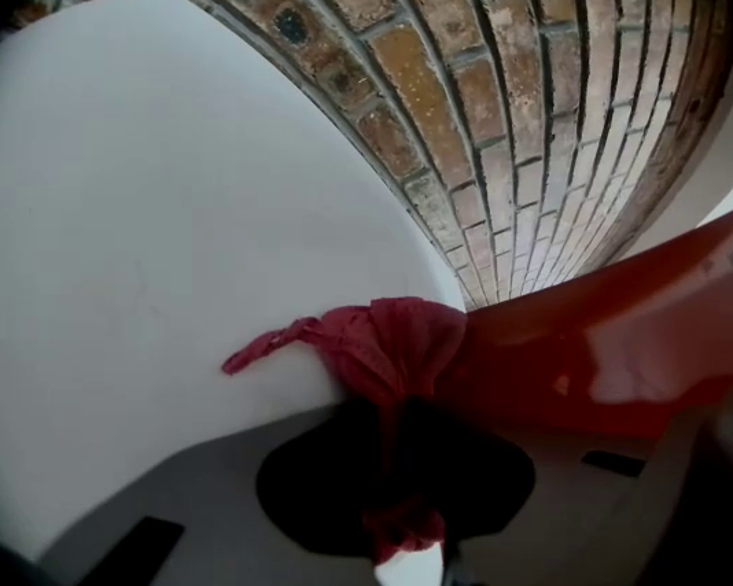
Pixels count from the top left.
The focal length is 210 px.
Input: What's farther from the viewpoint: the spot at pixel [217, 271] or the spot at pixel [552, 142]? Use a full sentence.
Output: Of the two, the spot at pixel [217, 271] and the spot at pixel [552, 142], the farther is the spot at pixel [552, 142].
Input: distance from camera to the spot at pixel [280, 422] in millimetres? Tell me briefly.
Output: The spot at pixel [280, 422] sits 85 mm from the camera.
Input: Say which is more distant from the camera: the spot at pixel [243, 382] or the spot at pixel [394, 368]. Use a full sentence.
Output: When the spot at pixel [243, 382] and the spot at pixel [394, 368] are compared by camera distance, the farther is the spot at pixel [394, 368].
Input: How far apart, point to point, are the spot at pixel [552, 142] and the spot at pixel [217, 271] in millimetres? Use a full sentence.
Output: In the real scene, the spot at pixel [552, 142] and the spot at pixel [217, 271] are separated by 409 mm, point to point.
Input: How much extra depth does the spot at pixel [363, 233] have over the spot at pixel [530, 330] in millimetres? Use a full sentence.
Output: The depth offset of the spot at pixel [363, 233] relative to the spot at pixel [530, 330] is 78 mm.
